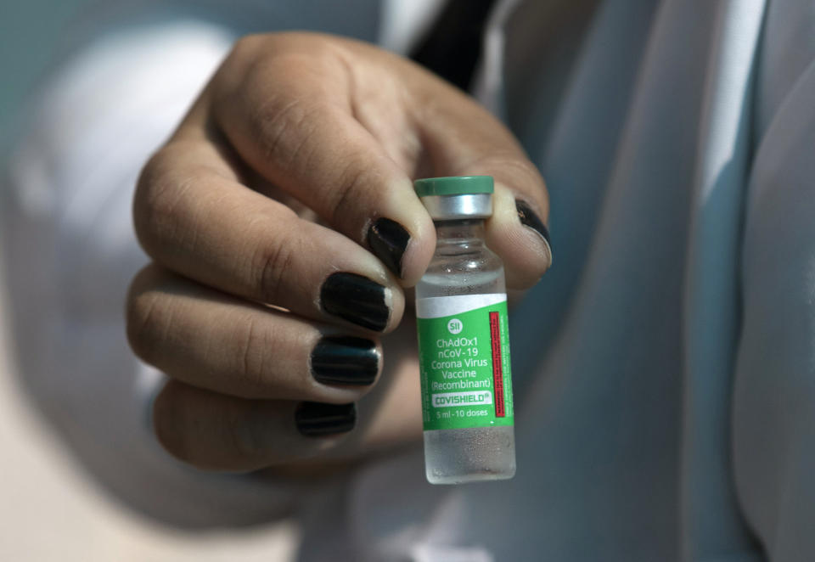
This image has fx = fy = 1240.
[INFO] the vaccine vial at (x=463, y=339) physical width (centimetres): 1.7
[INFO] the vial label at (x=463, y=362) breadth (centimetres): 1.6
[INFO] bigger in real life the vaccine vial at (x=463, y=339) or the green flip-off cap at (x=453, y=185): vaccine vial
